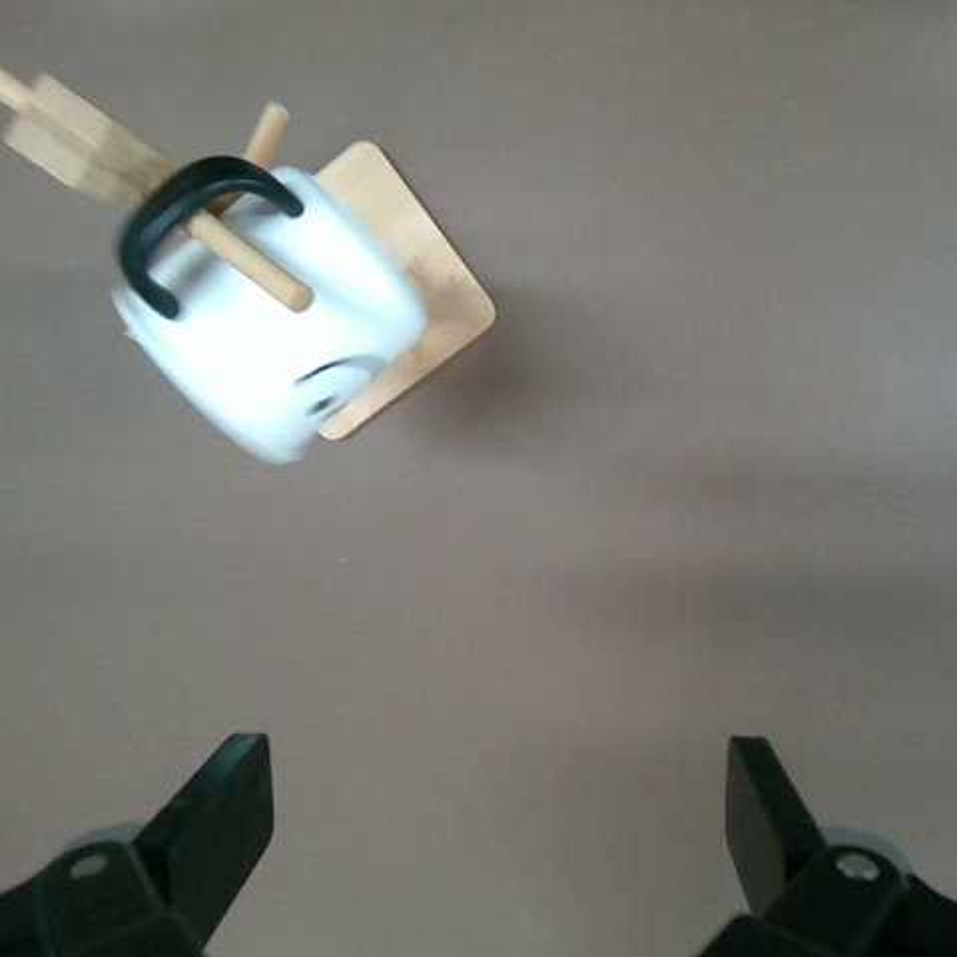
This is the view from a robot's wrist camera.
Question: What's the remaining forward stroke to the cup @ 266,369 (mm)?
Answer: ~127 millimetres

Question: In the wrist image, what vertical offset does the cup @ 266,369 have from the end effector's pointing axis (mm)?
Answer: up 94 millimetres

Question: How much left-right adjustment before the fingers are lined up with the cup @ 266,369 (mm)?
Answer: left 94 millimetres

